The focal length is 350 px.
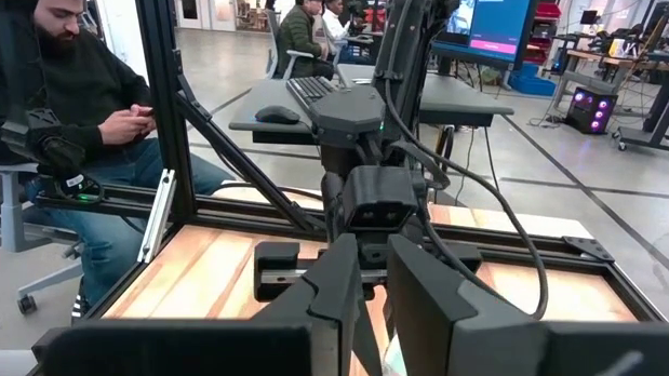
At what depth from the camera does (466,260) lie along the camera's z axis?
0.286 meters

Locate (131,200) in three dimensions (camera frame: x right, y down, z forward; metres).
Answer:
(-0.381, 0.023, 0.657)

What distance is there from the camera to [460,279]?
7.3 centimetres

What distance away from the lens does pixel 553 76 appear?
5187mm

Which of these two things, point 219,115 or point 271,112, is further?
point 219,115

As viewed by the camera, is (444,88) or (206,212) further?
(444,88)

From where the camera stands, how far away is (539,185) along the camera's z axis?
2.906m

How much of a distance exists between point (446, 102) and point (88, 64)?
41.35 inches

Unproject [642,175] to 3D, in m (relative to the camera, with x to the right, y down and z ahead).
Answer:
(2.864, -0.116, 3.187)

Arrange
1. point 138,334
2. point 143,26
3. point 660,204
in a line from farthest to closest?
point 660,204 > point 143,26 > point 138,334

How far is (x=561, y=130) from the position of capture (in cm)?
428.8

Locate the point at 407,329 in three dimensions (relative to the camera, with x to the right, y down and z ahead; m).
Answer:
(0.018, 0.034, 0.083)

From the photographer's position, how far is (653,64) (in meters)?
3.656

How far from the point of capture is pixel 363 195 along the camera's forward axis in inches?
9.91

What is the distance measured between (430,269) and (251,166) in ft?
1.681

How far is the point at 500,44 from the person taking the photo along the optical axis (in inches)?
30.61

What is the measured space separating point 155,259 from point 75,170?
26.5cm

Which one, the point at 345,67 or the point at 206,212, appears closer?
the point at 206,212

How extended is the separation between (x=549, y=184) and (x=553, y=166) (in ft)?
1.457

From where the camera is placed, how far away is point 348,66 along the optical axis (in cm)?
140.0

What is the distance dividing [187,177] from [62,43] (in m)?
0.712

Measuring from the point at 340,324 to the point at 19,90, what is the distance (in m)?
0.737

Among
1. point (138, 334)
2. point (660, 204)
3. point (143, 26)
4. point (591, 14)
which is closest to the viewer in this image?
point (138, 334)
